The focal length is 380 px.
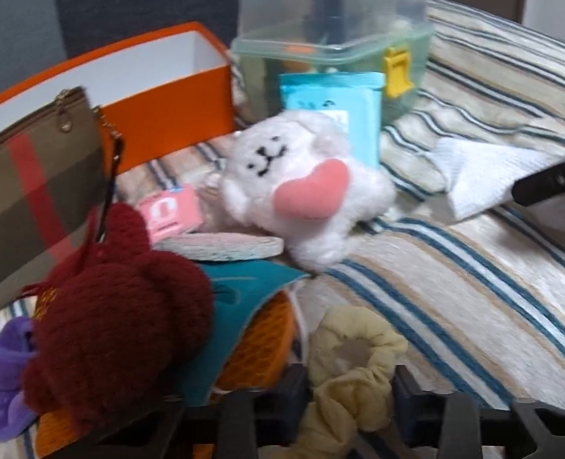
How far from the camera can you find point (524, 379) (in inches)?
5.54

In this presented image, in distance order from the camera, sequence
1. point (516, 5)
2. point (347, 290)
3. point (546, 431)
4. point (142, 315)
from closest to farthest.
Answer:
point (546, 431)
point (142, 315)
point (347, 290)
point (516, 5)

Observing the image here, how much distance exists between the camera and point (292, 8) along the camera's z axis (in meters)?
0.300

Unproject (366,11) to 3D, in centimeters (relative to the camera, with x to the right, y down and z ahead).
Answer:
(6.7, -20.3, 30.3)

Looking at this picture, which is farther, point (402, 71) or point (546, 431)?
point (402, 71)

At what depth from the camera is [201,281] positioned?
0.157 metres

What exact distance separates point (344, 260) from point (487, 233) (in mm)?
95

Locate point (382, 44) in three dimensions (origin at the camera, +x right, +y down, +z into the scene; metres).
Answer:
(0.087, -0.179, 0.324)

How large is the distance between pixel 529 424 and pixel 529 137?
1.264 ft

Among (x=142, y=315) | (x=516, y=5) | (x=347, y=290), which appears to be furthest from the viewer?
(x=516, y=5)

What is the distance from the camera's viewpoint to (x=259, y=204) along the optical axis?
242 mm

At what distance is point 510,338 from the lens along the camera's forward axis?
160mm

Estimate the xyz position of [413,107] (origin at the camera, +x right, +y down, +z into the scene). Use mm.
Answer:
(155, -155, 436)

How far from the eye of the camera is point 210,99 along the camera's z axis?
402 mm

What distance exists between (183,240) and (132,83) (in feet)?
1.232

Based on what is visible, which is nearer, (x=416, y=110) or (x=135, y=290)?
(x=135, y=290)

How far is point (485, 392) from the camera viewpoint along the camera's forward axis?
5.56 inches

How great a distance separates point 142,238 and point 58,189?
0.132 metres

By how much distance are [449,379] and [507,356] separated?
33 mm

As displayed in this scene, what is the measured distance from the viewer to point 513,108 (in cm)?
39.8

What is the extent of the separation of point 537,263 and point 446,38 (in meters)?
0.436

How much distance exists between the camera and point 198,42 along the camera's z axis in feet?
1.573

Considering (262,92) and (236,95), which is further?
(236,95)
